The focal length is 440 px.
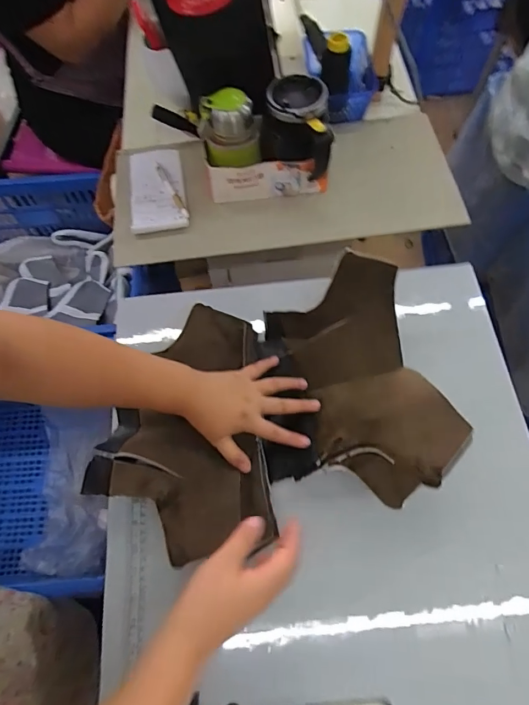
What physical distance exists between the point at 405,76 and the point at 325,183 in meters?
0.28

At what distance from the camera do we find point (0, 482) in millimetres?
984

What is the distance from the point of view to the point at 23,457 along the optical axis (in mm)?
1001

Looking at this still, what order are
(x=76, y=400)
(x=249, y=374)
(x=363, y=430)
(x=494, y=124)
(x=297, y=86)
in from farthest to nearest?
(x=494, y=124) → (x=297, y=86) → (x=249, y=374) → (x=363, y=430) → (x=76, y=400)

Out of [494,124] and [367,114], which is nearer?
[367,114]

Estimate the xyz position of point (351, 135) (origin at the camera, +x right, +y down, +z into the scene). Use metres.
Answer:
(0.152, -0.378, 0.758)

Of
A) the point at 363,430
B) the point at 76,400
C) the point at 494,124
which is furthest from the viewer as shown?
the point at 494,124

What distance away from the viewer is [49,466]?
0.94 m

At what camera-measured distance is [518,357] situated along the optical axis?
3.217ft

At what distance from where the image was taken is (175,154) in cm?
72.2

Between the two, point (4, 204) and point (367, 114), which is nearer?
point (367, 114)

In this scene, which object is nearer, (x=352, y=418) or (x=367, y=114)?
(x=352, y=418)

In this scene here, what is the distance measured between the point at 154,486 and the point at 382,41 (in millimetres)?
781

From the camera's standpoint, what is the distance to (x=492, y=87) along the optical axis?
3.513ft

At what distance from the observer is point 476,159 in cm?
107.4

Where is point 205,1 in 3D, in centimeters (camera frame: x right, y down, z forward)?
(-7.0, -41.9, 52.0)

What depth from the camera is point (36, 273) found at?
3.673 feet

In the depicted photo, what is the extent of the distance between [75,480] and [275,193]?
71.0 centimetres

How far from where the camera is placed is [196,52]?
23.05 inches

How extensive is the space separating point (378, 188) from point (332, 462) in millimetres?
455

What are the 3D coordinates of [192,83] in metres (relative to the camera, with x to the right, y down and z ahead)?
(-0.105, -0.394, 0.639)

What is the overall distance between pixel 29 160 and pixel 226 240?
781mm

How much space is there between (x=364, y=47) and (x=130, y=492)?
0.83 metres
